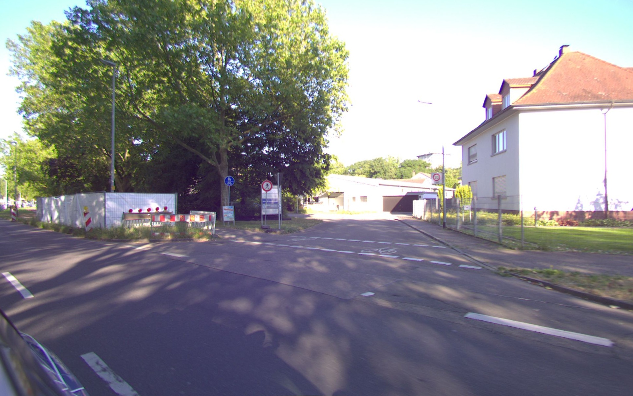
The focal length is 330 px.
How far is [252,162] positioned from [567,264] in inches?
944

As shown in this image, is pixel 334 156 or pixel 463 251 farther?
pixel 334 156

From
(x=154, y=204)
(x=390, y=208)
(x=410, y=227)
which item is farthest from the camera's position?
(x=390, y=208)

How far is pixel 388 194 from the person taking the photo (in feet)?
135

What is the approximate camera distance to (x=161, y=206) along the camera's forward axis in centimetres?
1761

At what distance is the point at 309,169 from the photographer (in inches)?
1001

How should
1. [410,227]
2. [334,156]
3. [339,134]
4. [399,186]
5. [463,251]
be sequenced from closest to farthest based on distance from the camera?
1. [463,251]
2. [410,227]
3. [339,134]
4. [334,156]
5. [399,186]

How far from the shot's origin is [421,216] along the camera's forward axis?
2577 centimetres

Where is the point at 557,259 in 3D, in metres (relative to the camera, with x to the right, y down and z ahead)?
(5.71, 1.41, 7.65)

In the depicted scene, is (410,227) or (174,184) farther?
(174,184)

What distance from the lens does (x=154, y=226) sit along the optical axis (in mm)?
14594

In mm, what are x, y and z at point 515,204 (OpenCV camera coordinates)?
(12780, 474, 20620)

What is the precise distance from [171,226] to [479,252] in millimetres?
12264

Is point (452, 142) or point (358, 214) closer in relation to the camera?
point (452, 142)

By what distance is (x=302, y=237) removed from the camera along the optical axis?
1401 cm

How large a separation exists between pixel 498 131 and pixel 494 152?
1.54 m

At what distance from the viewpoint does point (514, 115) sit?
2063 cm

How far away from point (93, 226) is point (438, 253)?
15816 mm

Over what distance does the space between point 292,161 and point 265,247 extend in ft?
54.2

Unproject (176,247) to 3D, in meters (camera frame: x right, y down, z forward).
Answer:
(-4.67, 1.68, 11.38)

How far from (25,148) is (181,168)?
186ft

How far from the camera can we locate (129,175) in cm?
3695

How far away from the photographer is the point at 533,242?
32.7 feet
